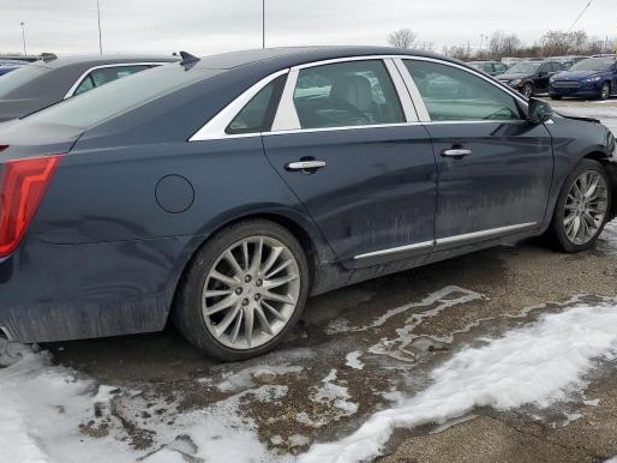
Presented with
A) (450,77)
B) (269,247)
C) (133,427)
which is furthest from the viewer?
(450,77)

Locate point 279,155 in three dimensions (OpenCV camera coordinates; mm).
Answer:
(-144, -373, 3175)

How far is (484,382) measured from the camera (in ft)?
9.80

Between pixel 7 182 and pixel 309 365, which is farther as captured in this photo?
pixel 309 365

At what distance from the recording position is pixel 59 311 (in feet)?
9.07

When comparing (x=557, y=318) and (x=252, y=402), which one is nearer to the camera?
(x=252, y=402)

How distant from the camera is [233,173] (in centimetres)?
300

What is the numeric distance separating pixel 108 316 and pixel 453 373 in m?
1.61

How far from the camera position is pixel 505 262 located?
4.83m

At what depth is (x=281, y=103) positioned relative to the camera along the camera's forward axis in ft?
10.9

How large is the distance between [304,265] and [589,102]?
21.4 meters

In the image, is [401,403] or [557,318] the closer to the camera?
[401,403]

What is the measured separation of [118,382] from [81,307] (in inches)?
17.7

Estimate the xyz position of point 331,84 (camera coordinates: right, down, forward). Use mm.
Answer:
(129, -813, 3588)

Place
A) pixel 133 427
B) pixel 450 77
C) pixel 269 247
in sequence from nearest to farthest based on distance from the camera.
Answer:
1. pixel 133 427
2. pixel 269 247
3. pixel 450 77

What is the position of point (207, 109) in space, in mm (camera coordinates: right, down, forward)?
(-484, -582, 3080)

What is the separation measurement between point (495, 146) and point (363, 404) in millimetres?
2082

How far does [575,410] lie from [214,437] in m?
1.52

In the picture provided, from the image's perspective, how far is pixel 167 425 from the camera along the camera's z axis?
8.79 feet

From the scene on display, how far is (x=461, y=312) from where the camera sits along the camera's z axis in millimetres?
3884

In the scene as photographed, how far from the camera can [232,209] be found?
2974 millimetres

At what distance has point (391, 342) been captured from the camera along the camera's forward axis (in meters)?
3.48

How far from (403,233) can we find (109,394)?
1.81 m
